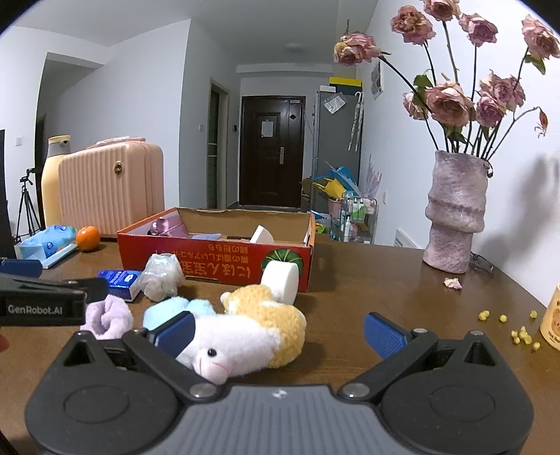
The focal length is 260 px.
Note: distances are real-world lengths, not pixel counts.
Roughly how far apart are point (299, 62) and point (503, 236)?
14.647 ft

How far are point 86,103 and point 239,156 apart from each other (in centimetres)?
295.1

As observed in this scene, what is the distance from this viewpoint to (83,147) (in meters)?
2.580

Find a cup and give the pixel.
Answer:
(551, 317)

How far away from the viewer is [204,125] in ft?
10.113

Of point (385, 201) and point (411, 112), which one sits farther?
point (385, 201)

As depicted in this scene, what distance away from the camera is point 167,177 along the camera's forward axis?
2.666 m

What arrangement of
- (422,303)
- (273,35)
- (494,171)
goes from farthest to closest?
1. (273,35)
2. (494,171)
3. (422,303)

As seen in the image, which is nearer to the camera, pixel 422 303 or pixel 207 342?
pixel 207 342

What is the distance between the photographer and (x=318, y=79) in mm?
3908

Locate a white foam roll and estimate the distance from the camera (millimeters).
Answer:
(282,280), 298 millimeters

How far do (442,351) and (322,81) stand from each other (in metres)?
4.990

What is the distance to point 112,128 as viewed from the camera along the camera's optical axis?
2.481 metres

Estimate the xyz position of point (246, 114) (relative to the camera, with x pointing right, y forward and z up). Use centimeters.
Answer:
(-64.5, 435.2, 257.1)

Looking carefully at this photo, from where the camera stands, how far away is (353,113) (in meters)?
2.609

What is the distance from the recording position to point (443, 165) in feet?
1.361

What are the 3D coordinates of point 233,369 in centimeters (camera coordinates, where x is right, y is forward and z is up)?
(-3.6, 18.1, -8.8)

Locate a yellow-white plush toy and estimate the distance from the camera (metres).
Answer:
[252,333], 0.199 metres

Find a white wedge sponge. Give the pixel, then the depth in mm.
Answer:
(261, 234), 428 mm

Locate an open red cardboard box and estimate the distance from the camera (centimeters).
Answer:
(217, 261), 37.3 centimeters

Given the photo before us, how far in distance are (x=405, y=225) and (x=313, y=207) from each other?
1829 mm

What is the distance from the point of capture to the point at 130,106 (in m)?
2.375
